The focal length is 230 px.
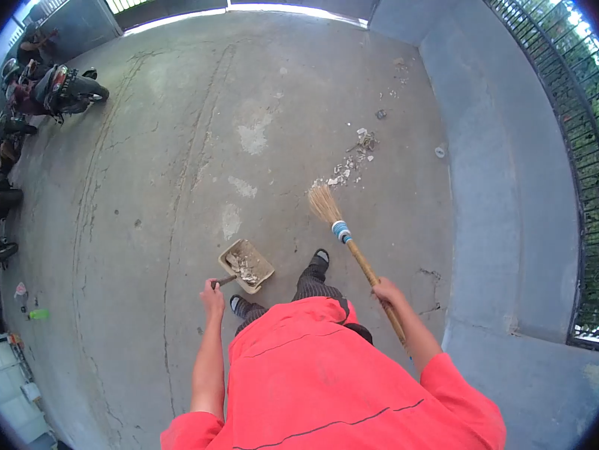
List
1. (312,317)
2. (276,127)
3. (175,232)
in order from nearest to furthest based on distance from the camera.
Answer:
(312,317)
(175,232)
(276,127)

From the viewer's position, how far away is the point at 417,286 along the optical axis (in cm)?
144.6

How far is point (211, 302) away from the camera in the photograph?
0.594 m

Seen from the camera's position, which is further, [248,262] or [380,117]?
[380,117]

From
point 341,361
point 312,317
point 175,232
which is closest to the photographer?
point 341,361

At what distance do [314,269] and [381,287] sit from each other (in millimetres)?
727

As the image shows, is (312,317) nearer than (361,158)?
Yes

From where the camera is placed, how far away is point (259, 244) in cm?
134.3

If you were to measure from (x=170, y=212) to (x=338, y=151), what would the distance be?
3.817ft

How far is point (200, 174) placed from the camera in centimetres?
137.4

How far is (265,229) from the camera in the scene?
1.368m

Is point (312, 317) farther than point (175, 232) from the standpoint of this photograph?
No

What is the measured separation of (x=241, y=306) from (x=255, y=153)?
94.4cm

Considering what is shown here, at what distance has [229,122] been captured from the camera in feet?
4.615

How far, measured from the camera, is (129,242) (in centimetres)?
124.7

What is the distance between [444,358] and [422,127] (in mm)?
1819

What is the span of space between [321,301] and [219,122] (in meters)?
1.394

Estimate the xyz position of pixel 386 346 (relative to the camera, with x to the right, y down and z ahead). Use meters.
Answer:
(0.572, 0.800, 1.287)

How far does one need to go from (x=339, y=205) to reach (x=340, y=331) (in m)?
1.118

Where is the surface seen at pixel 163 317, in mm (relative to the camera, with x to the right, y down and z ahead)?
(-903, 613, 1244)

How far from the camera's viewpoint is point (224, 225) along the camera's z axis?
135.4 cm

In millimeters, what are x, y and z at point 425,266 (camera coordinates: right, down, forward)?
(901, 293, 1455)

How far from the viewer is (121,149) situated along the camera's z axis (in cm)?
131.3
